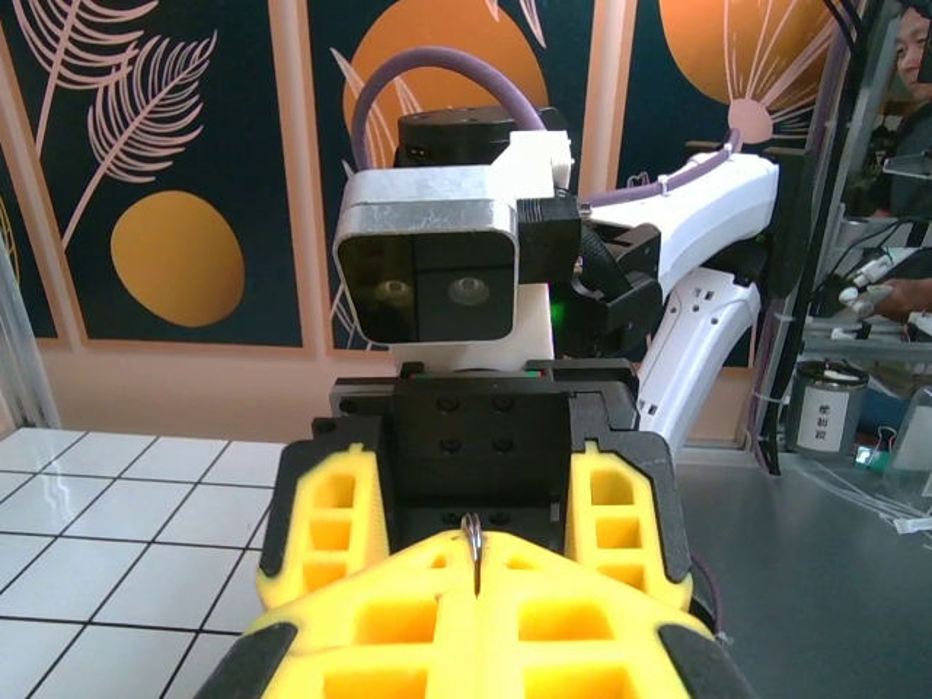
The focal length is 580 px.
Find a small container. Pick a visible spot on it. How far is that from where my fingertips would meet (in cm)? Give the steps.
Where the fingertips would meet: at (471, 562), depth ≈ 9.4 cm
Small container: at (826, 399), depth ≈ 70.4 cm
Forward = object depth - fingertip depth = 70.4 - 9.4 = 61.0 cm
Right of the fingertips ≈ 44.6 cm
Down from the fingertips ≈ 2.4 cm
Distance = √(forward² + right² + down²) = √(61.0² + 44.6² + 2.4²) = 75.6 cm
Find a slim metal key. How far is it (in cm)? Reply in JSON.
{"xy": [474, 535], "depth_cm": 8.8}
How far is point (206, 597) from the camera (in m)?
0.525
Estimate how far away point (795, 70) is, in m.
0.613
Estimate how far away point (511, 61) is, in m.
0.628
